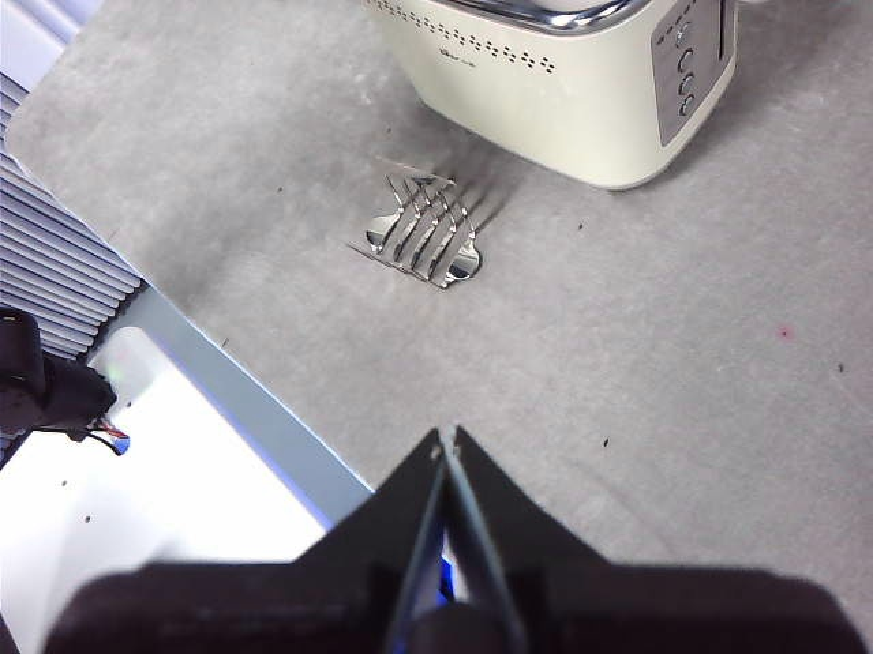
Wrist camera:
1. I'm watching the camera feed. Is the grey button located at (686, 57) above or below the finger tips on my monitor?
Above
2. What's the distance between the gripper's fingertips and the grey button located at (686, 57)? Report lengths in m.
0.332 m
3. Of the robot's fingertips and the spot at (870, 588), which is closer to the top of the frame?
The robot's fingertips
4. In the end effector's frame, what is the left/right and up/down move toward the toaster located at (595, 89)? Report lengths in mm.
Right: 84 mm, up: 70 mm
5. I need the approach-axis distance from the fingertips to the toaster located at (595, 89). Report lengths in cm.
27.1 cm
